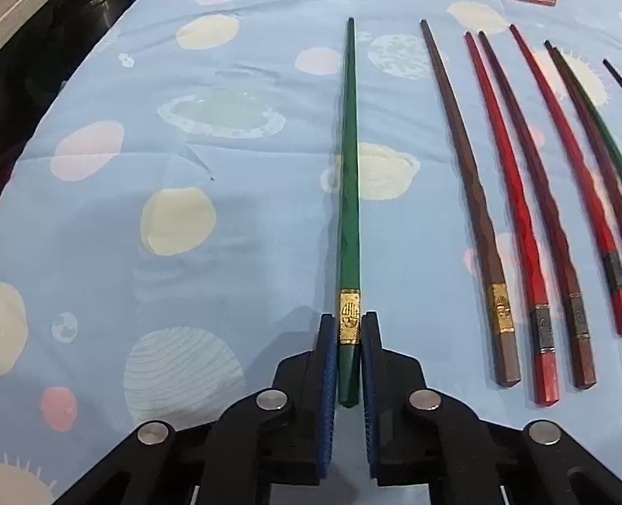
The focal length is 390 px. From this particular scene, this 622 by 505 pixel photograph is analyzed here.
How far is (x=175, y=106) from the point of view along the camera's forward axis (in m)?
0.20

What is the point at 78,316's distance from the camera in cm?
14.3

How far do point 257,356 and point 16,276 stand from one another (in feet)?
0.43

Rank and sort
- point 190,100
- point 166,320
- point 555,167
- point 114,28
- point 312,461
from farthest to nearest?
point 114,28 → point 190,100 → point 555,167 → point 166,320 → point 312,461

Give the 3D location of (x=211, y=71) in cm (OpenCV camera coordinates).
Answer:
(-6.2, -10.8, 21.2)

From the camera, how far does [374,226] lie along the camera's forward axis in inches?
6.28

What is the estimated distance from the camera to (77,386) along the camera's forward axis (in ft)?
0.42

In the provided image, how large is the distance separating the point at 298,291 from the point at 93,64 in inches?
9.05

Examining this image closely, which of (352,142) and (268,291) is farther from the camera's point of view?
(352,142)

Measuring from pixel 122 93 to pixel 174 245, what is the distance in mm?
123

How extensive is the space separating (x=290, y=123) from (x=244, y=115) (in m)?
0.03

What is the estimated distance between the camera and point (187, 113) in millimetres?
195

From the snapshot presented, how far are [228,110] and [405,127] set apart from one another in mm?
94

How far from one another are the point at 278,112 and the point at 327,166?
45 millimetres

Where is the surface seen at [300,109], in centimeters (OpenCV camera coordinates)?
(-0.6, -7.4, 19.3)

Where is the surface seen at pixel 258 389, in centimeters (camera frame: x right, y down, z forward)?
(-1.9, 4.8, 13.1)

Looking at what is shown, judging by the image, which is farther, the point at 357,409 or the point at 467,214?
the point at 467,214

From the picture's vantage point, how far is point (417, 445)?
6.6cm

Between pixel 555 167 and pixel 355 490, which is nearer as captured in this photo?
pixel 355 490

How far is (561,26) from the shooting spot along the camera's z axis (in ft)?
0.80

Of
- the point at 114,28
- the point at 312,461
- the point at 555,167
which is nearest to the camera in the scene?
the point at 312,461

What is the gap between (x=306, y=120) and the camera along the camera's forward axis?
0.19 m

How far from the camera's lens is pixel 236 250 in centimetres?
15.6
